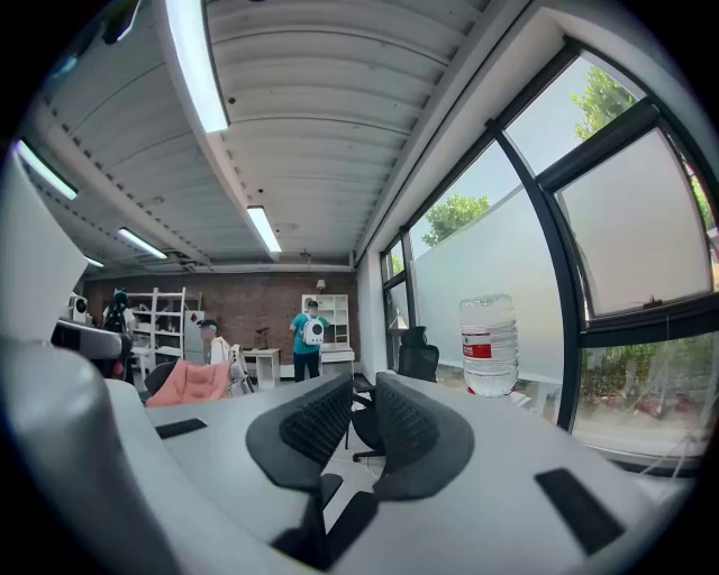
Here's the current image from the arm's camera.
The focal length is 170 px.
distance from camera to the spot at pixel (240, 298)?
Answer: 3.84 meters
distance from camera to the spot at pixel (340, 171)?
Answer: 1.85 meters
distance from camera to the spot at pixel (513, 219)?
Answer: 0.94 meters
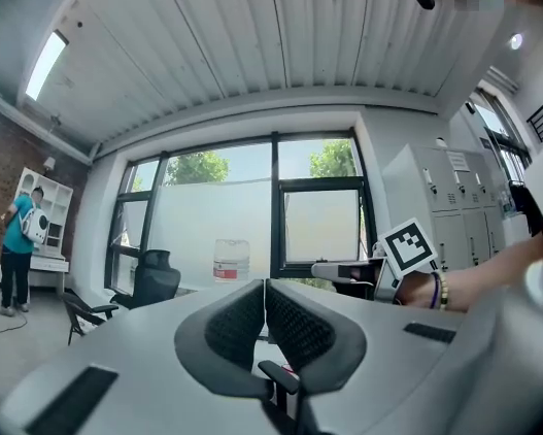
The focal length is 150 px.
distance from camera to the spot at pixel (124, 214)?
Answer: 2.16 meters
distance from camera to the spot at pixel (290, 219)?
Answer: 1.75 meters
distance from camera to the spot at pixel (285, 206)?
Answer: 1.74 meters
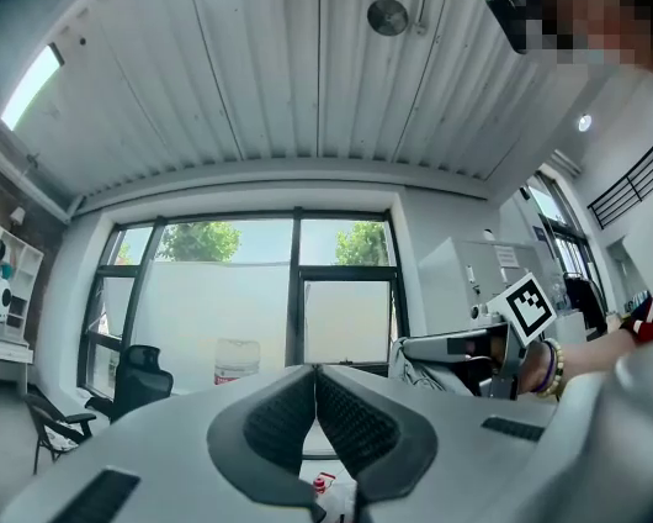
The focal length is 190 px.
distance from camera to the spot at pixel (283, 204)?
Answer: 1.97 meters
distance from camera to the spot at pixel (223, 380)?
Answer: 0.77 meters
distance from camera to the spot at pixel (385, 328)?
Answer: 1.70 meters
